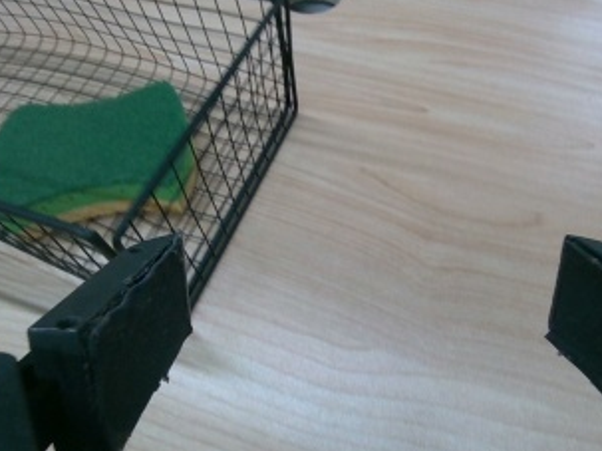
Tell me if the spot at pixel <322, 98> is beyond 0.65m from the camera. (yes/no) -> no
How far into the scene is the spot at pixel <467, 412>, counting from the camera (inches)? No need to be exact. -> 7in
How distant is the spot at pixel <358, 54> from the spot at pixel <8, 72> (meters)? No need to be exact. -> 0.24m
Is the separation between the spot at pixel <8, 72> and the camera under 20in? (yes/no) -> yes
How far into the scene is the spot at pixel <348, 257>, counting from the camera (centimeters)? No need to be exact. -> 21cm
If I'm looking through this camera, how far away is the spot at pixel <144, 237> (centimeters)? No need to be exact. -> 22cm
